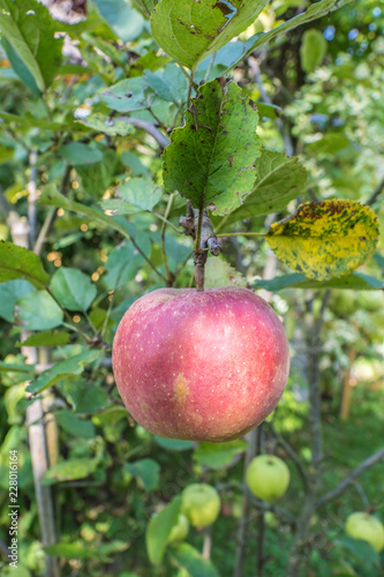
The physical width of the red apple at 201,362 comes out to 82 mm.
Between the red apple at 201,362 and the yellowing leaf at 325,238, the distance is 86 mm.
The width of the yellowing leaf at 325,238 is 37 mm.
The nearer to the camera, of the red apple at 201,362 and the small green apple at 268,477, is the red apple.
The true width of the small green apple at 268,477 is 53 mm.
